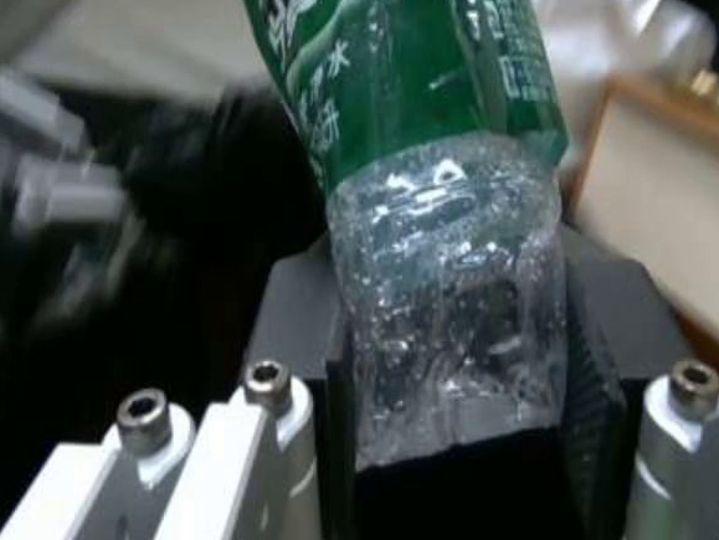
- camera-to-pixel column 625, row 5 distance: 0.78 m
- dist pixel column 609, row 3 to pixel column 702, row 292: 0.32 m
- camera range to pixel column 242, row 57: 0.62 m
- distance camera to pixel column 614, row 178: 0.75 m
- sensor-to-pixel column 609, row 3 distance: 0.79 m
